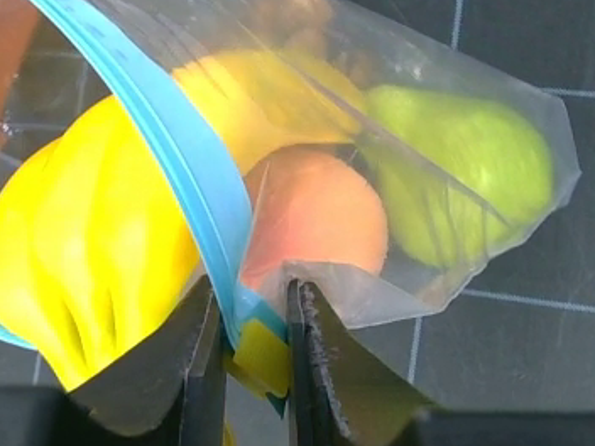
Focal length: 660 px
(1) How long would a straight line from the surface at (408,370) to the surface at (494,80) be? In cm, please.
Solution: 15.6 centimeters
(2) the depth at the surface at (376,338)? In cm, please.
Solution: 35.0 centimeters
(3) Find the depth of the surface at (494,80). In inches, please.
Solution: 13.5 inches
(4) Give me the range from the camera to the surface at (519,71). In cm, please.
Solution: 34.8 centimeters
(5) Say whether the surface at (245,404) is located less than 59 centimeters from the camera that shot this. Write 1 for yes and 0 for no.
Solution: 1
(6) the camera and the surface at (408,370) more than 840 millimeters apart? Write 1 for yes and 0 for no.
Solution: 0
